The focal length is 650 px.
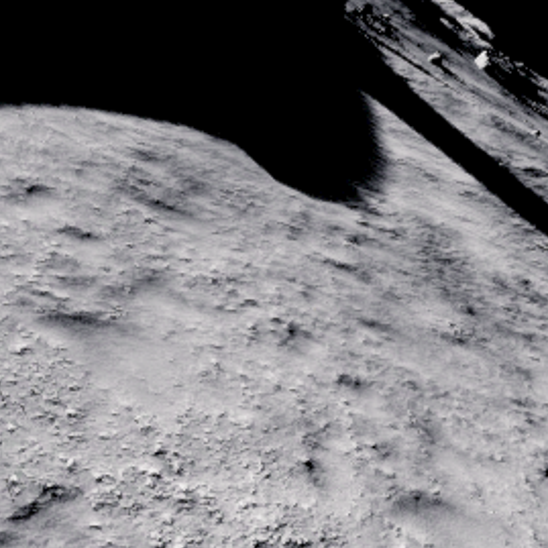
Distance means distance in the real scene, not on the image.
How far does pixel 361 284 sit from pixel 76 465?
8.21 metres

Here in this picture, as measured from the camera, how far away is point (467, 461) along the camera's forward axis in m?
9.05

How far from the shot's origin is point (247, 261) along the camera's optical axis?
10620mm

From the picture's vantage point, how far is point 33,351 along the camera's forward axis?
6.03 meters

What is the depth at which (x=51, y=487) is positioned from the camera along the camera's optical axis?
495 centimetres

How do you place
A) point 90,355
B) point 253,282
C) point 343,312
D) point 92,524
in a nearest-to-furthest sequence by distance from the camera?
point 92,524
point 90,355
point 253,282
point 343,312

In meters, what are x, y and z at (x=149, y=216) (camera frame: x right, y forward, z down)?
(-1.97, 10.01, -0.89)

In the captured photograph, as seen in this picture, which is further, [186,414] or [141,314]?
[141,314]

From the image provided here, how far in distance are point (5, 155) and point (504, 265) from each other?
52.4ft

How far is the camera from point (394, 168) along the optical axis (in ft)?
81.4

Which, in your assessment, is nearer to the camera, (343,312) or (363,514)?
(363,514)

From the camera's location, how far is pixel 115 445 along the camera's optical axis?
5680 millimetres

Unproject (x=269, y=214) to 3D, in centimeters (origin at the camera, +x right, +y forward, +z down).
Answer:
(-16, 1320, -118)

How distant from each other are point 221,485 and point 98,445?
119cm

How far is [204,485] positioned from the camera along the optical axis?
588 centimetres

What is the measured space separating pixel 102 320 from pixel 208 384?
1.36m

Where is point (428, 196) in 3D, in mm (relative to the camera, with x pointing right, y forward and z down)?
(5068, 23867, -2681)

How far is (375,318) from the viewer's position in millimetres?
11593

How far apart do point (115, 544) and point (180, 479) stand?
103 cm

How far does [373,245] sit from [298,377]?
7.64 meters

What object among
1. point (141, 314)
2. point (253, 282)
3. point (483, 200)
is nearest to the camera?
point (141, 314)

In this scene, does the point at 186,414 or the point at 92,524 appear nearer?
the point at 92,524

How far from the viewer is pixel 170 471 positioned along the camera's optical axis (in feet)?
19.0
